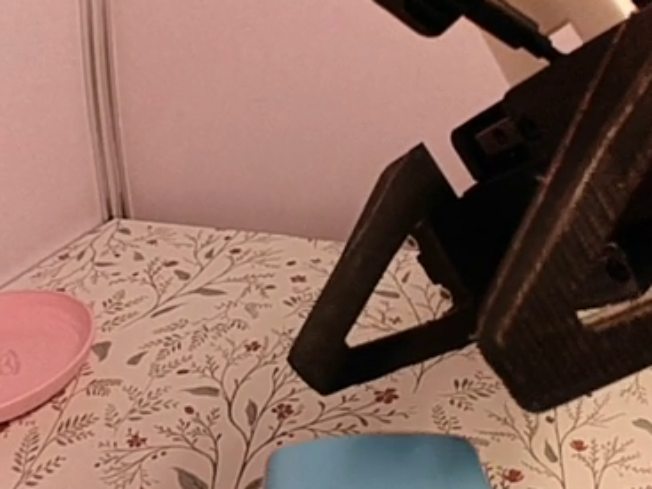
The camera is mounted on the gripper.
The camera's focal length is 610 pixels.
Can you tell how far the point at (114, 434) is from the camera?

About 394 mm

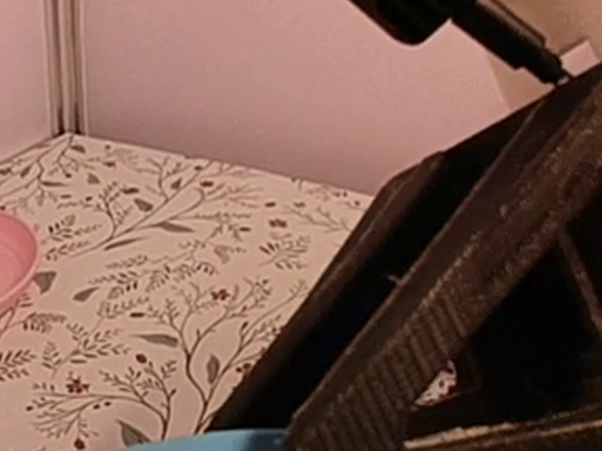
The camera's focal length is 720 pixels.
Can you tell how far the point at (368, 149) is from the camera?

About 724 mm

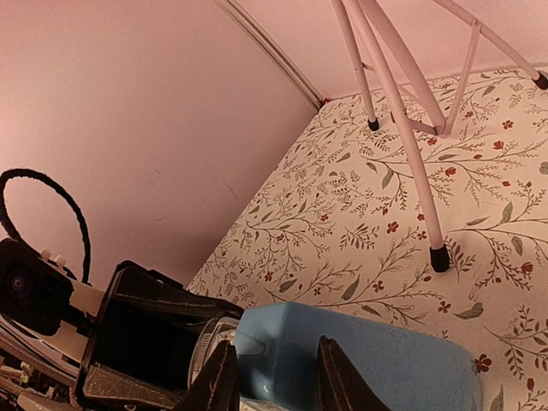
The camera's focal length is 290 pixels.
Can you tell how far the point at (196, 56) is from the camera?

About 625 mm

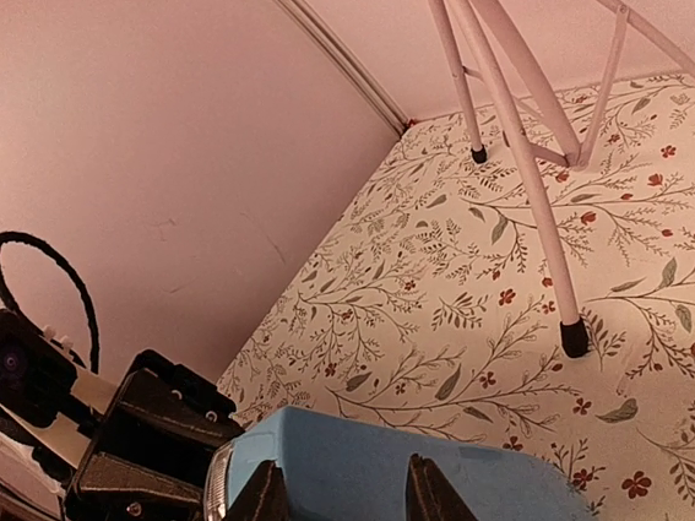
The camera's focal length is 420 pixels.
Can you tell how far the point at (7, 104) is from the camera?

About 450 mm

